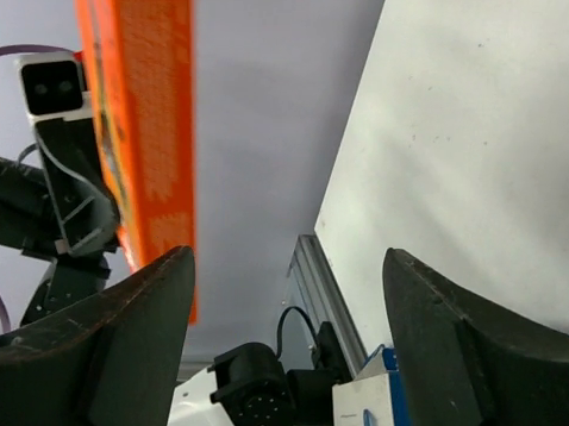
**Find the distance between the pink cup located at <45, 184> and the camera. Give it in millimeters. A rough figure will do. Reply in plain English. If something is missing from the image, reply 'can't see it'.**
can't see it

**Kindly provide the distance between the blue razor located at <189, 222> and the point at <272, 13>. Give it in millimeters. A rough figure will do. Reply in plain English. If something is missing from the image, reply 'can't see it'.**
can't see it

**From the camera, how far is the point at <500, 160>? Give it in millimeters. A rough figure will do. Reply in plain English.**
Seen from the camera, the point at <500, 160> lies at a depth of 352 mm.

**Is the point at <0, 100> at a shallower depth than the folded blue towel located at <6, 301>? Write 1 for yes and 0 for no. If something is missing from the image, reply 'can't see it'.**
can't see it

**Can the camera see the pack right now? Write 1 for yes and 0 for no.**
1

